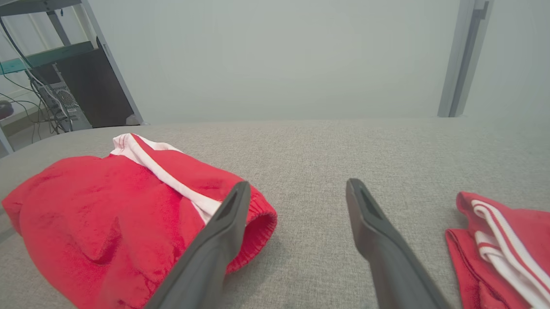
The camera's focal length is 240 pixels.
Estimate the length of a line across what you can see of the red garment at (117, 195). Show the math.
Real span ≈ 17.5 cm
Edges: (51, 283), (158, 143)
Span in the image = √((158 − 51)² + (283 − 143)²) = 176 px
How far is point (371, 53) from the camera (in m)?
0.587
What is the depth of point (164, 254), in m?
0.131
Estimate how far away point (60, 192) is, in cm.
20.8
